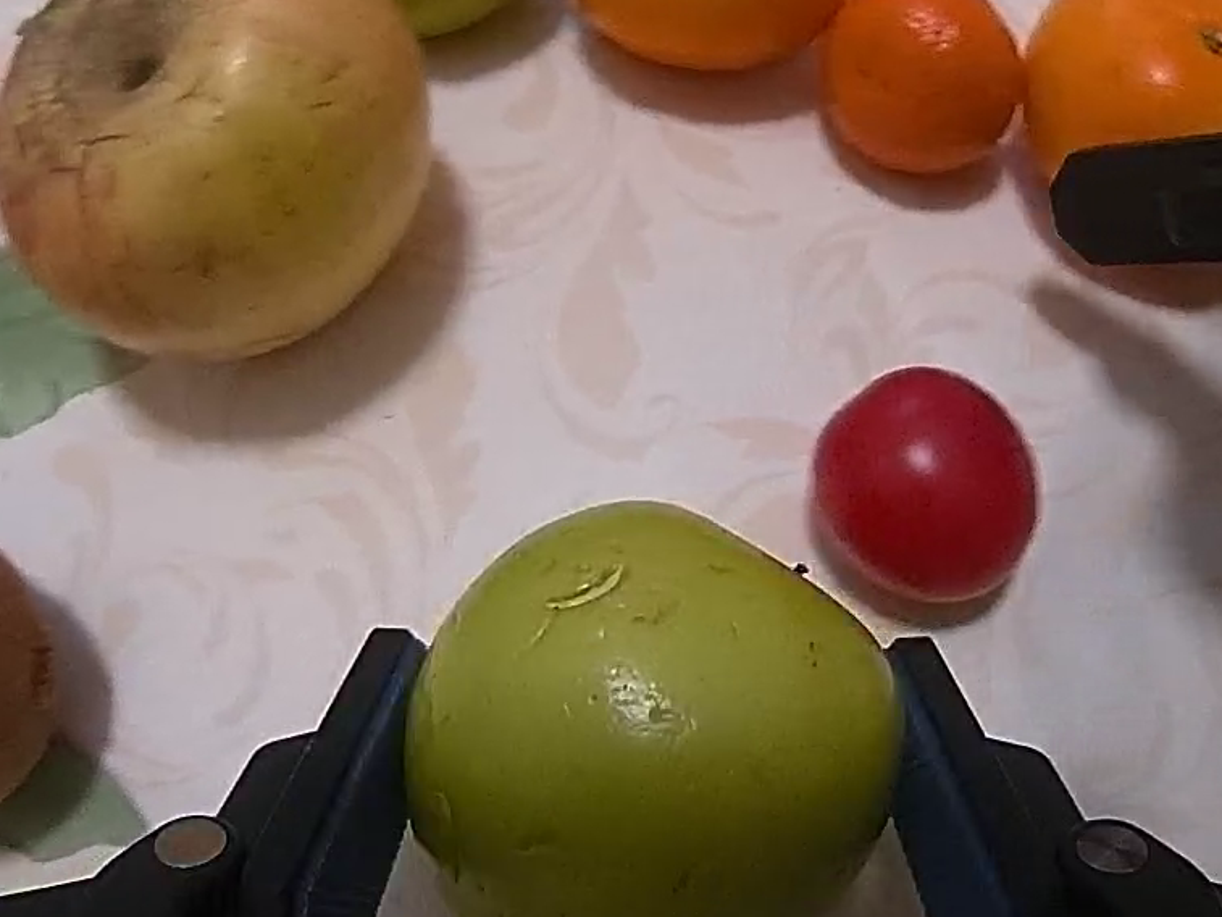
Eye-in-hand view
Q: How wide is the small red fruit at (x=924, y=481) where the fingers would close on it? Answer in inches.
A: 1.3 inches
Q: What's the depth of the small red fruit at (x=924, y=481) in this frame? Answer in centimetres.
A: 12.6 centimetres
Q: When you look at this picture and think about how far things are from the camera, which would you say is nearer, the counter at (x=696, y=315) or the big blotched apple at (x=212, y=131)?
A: The big blotched apple
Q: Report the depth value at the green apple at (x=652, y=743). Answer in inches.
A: 3.4 inches
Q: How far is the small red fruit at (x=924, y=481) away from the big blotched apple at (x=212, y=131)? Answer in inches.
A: 4.0 inches
